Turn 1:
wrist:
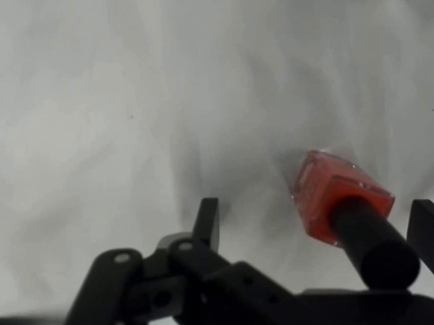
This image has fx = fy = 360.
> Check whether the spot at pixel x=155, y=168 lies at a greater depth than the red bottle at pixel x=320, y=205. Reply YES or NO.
YES
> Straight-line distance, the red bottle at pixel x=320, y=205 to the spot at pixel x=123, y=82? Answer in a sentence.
The distance separating the red bottle at pixel x=320, y=205 and the spot at pixel x=123, y=82 is roughly 10.4 centimetres.
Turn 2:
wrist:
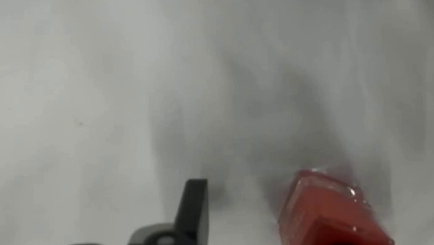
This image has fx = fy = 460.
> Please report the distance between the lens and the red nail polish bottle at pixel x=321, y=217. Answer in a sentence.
The red nail polish bottle at pixel x=321, y=217 appears at a camera distance of 14.6 centimetres.
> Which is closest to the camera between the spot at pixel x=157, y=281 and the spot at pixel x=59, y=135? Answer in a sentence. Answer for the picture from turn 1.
The spot at pixel x=157, y=281 and the spot at pixel x=59, y=135 differ in depth, and the closer of them is the spot at pixel x=157, y=281.
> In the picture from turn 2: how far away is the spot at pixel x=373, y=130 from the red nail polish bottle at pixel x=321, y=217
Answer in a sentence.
As the crow flies, the red nail polish bottle at pixel x=321, y=217 to the spot at pixel x=373, y=130 is 4.7 centimetres.
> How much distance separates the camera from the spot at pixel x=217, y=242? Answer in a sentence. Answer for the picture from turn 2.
Judging by eye, the spot at pixel x=217, y=242 is 18.8 centimetres from the camera.
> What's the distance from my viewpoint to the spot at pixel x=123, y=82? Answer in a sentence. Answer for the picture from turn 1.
The spot at pixel x=123, y=82 appears at a camera distance of 16.9 centimetres.
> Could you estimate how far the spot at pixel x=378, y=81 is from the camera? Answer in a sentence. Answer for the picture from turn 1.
The depth of the spot at pixel x=378, y=81 is 16.0 centimetres.
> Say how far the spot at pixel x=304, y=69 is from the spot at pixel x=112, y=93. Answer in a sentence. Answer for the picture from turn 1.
In the real scene, the spot at pixel x=304, y=69 and the spot at pixel x=112, y=93 are separated by 8.9 centimetres, point to point.
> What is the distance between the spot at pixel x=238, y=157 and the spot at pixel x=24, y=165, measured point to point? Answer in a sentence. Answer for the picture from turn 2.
Measured point to point, the spot at pixel x=238, y=157 and the spot at pixel x=24, y=165 are 8.4 centimetres apart.
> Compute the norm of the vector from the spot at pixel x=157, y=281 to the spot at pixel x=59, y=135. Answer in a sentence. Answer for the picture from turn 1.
The direct distance between the spot at pixel x=157, y=281 and the spot at pixel x=59, y=135 works out to 10.0 centimetres.
